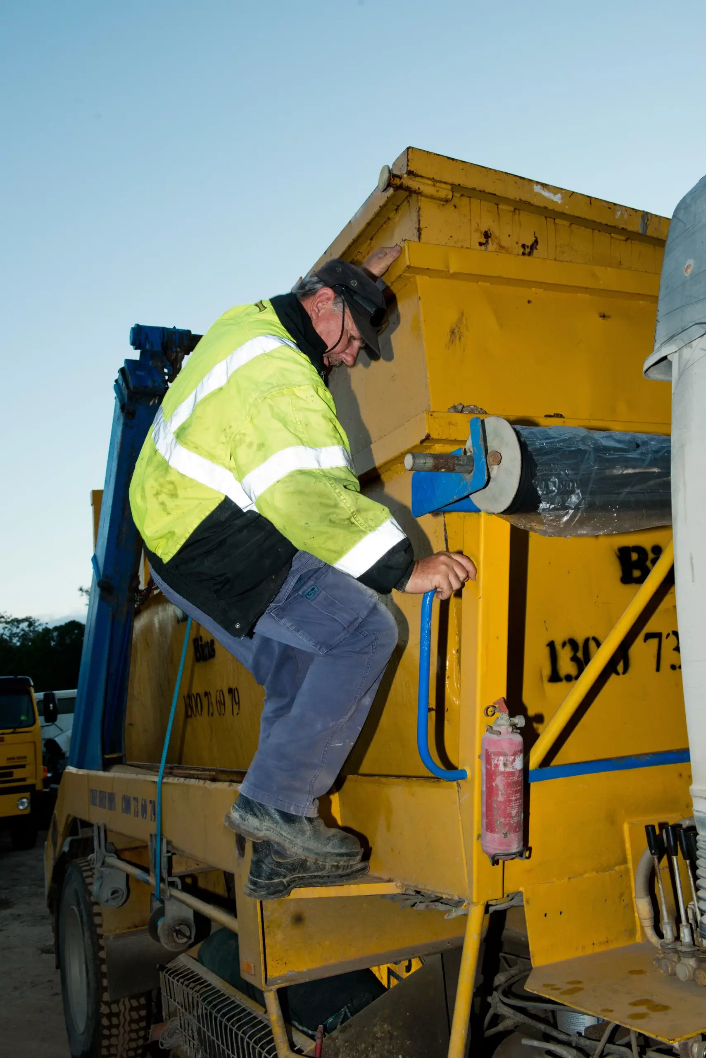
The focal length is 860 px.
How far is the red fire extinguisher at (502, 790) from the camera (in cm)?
188.9
